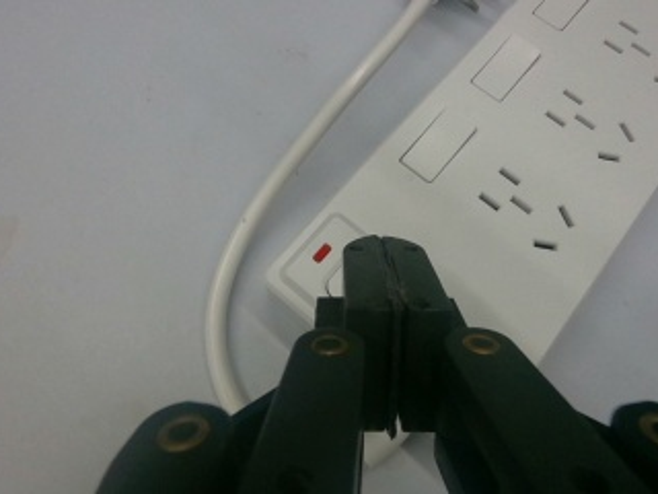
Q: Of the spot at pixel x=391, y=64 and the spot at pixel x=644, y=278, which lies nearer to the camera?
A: That would be the spot at pixel x=644, y=278.
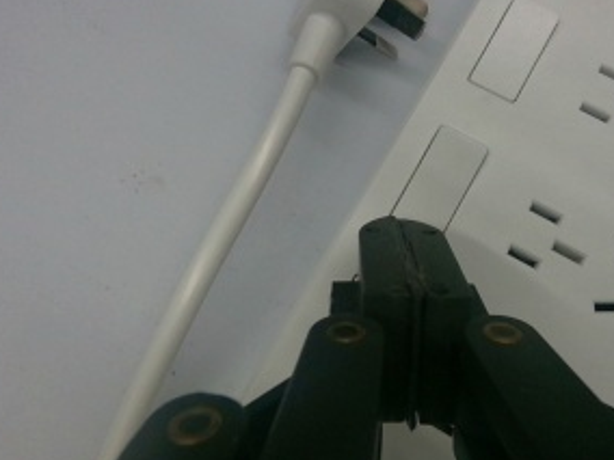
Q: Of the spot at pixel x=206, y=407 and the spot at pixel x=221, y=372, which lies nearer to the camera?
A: That would be the spot at pixel x=206, y=407.
